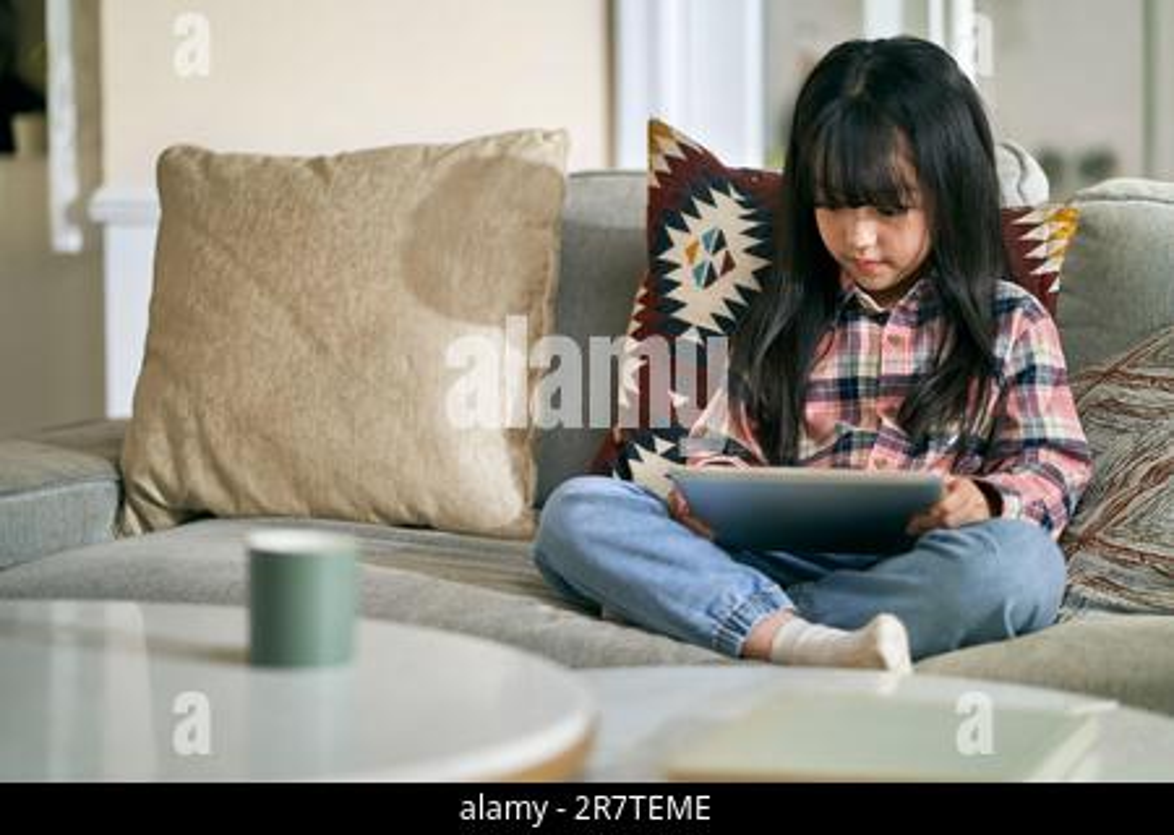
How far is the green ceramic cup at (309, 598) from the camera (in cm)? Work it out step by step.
Edges: (302, 529), (302, 667)
Physical size ≈ 10.0 cm
Apparent size = 667 - 529 = 138 px
Focal length ≈ 2950 px
Depth = focal length · physical size / apparent size = 2950 · 10.0 / 138 = 213.8 cm
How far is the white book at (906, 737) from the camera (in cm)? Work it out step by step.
Edges: (693, 737), (1096, 737)
Physical size ≈ 28.4 cm
Apparent size = 1096 - 693 = 403 px
Depth = focal length · physical size / apparent size = 2950 · 28.4 / 403 = 207.9 cm
